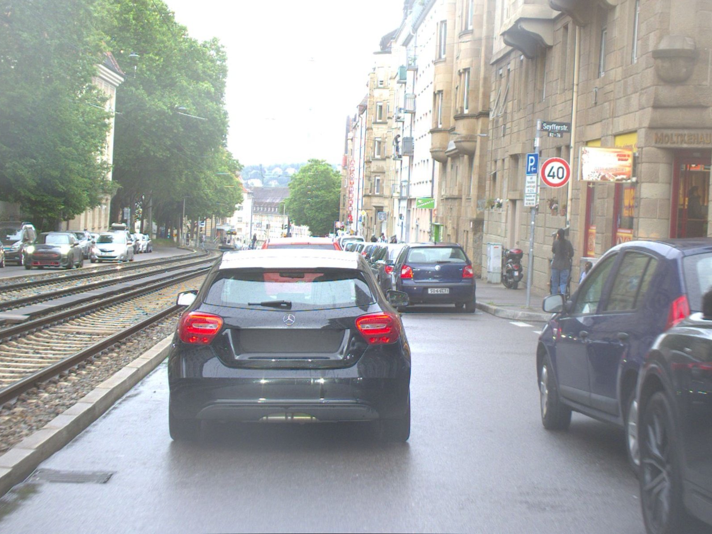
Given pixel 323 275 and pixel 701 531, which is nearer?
pixel 701 531

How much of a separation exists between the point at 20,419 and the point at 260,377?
2750 millimetres

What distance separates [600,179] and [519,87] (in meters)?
22.7

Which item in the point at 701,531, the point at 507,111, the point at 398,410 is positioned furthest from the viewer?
the point at 507,111

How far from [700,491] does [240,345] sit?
166 inches

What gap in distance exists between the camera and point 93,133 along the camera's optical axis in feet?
250

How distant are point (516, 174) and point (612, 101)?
17.4 m

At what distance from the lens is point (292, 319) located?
1044 centimetres

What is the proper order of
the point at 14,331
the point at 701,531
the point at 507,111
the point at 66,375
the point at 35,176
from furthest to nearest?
1. the point at 35,176
2. the point at 507,111
3. the point at 14,331
4. the point at 66,375
5. the point at 701,531

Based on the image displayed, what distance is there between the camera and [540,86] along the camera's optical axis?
48.1 m

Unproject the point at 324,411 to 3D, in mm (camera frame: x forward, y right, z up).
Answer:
(10336, -213, -974)

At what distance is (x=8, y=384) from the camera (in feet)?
50.0

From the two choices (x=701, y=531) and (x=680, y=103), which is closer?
(x=701, y=531)

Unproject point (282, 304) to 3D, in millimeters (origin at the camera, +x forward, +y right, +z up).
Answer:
(10416, -502, -252)

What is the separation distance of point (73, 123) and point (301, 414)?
62897 mm

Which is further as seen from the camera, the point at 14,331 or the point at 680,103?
the point at 680,103

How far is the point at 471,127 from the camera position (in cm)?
6194

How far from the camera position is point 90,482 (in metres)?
9.38

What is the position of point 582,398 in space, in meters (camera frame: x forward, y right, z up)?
(11.41, 1.69, -0.98)

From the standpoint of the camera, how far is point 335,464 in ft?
33.8

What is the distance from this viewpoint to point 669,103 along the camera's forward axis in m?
29.5

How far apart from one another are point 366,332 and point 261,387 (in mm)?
811

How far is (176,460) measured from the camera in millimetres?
10336
